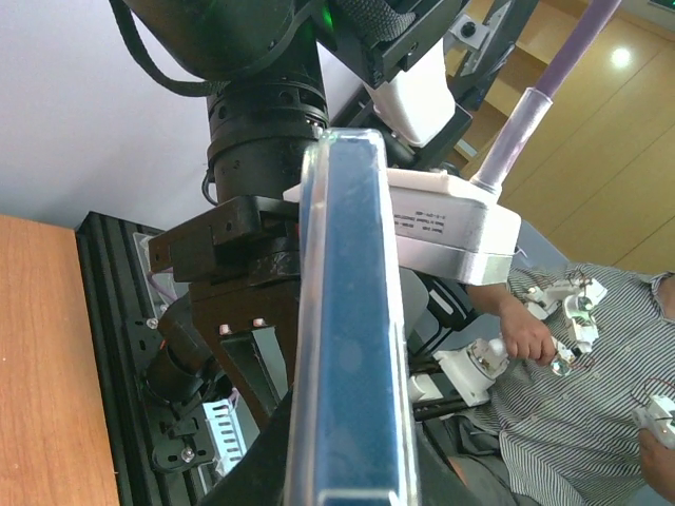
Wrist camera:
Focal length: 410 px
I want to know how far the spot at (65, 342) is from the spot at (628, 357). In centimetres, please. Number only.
96.6
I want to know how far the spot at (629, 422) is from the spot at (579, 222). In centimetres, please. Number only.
225.3
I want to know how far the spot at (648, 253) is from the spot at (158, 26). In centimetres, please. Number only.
295.6
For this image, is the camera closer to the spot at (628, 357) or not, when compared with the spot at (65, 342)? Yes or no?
no
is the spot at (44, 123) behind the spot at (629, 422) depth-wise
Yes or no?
no
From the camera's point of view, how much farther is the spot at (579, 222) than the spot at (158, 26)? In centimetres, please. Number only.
258.8
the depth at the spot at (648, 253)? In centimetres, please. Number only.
239.6
